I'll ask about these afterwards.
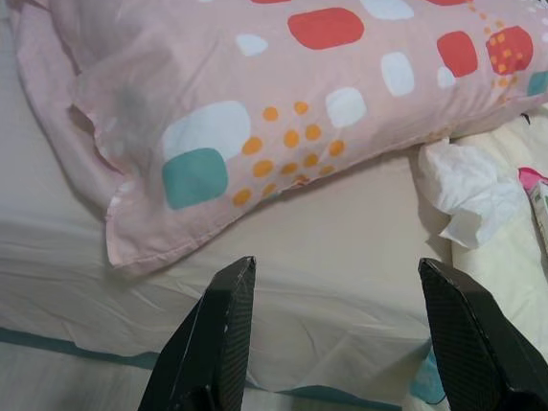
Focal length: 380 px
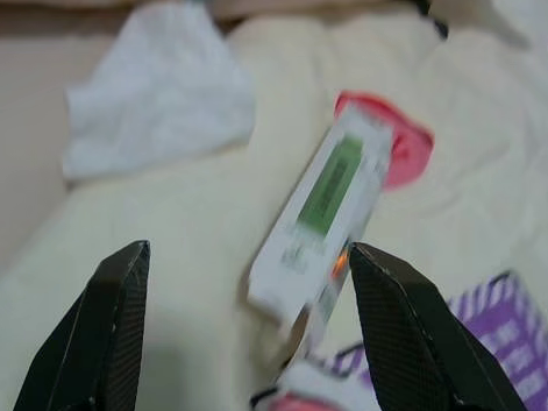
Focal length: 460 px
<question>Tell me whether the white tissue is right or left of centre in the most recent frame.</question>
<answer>left</answer>
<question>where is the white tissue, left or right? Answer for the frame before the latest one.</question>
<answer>right</answer>
